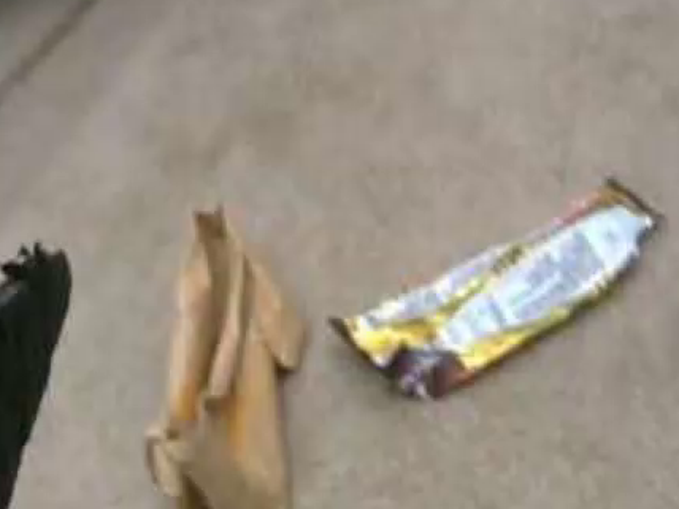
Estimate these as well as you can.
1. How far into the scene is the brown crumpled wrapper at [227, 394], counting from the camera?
425 mm
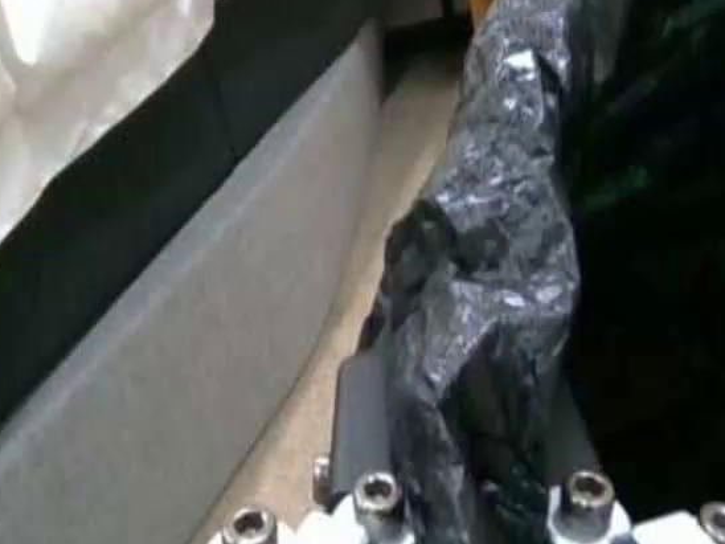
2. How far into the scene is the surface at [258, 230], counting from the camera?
672 mm
